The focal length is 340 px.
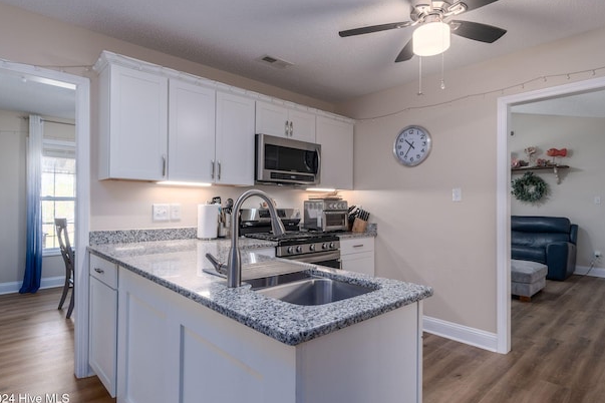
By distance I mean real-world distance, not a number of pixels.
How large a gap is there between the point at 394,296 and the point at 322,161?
8.40ft

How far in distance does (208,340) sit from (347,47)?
7.70 feet

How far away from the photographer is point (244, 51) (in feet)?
8.95

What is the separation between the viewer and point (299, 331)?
757 mm

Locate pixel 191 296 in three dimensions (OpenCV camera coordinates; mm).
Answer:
(-367, 313, 1110)

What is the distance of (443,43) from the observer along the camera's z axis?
5.84ft

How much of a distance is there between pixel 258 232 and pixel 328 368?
2366 millimetres

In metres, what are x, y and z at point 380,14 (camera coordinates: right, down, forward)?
(0.50, -1.19, 2.18)

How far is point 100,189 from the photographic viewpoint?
242 cm

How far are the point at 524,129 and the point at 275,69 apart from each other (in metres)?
5.53

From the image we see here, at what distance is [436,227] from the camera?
10.4 ft

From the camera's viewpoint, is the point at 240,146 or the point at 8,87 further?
the point at 8,87

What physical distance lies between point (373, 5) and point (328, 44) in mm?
568

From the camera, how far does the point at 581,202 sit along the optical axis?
575cm

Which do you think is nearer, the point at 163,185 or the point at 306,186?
the point at 163,185

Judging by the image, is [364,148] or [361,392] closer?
[361,392]

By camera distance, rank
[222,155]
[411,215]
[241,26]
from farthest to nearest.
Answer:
[411,215]
[222,155]
[241,26]

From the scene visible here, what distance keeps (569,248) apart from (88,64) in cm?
646

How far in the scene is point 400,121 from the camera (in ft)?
11.4

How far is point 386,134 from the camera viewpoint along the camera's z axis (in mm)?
3592

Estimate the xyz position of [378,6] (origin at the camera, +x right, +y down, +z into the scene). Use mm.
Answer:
(466, -1193, 2087)

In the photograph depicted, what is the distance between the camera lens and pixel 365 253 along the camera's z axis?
353 centimetres

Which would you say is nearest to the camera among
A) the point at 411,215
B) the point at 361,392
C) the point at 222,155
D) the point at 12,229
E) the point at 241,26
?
the point at 361,392
